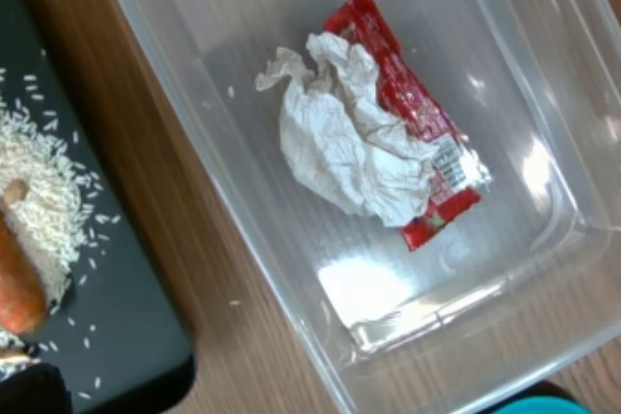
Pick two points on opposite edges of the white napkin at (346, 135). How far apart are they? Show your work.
Real span ≈ 11.1 cm
Edges: (283, 47), (407, 220)
Apparent span = √((407 - 283)² + (220 - 47)²) = 213 px
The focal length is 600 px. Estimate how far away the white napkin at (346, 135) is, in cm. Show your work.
Distance from the camera = focal length × real span / apparent span = 600 × 11.1 / 213 = 31.3 cm
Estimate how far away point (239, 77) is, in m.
0.347
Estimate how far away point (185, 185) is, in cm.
35.0
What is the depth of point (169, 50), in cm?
33.4
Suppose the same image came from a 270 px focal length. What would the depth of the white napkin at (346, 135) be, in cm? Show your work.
Distance from the camera = focal length × real span / apparent span = 270 × 11.1 / 213 = 14.1 cm
